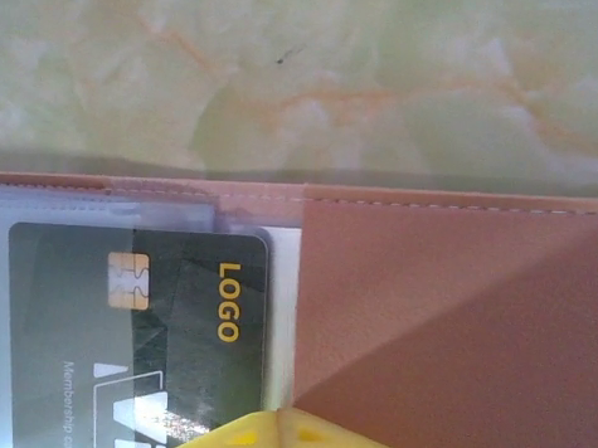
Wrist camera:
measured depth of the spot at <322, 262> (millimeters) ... 89
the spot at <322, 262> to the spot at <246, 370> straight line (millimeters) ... 26
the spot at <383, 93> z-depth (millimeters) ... 90
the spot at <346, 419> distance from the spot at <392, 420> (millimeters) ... 8
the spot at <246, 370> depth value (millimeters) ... 92
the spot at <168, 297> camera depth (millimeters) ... 93
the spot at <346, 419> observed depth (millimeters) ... 89
